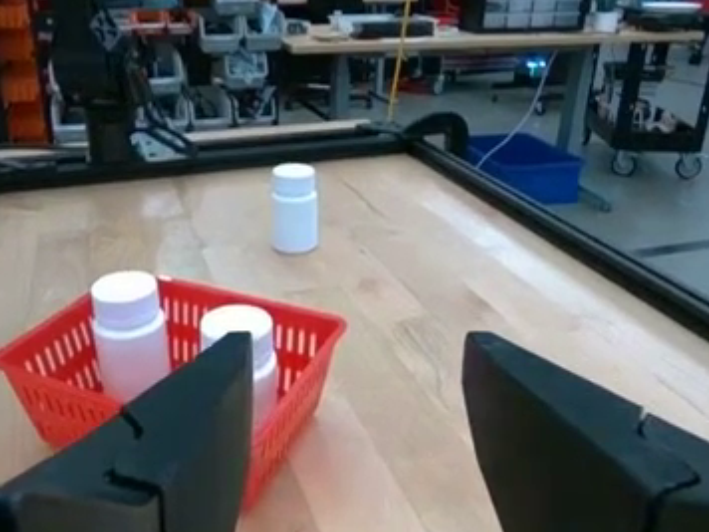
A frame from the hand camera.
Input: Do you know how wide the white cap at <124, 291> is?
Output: That'd be about 3.3 cm.
